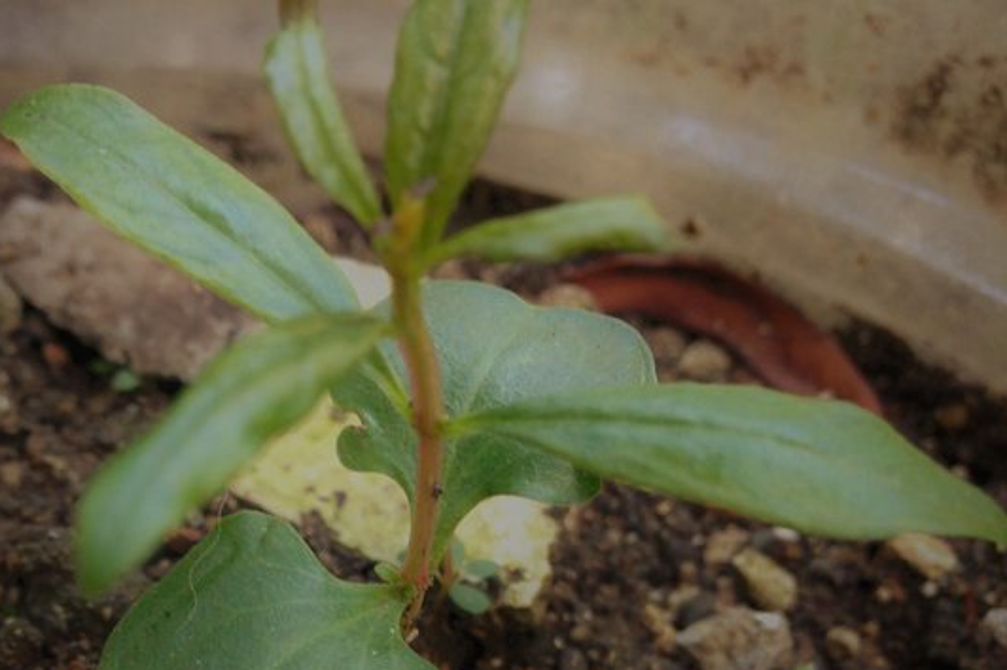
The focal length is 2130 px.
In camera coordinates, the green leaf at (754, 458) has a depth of 4.0 inches.
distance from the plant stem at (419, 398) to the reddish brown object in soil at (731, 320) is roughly 2.5 inches
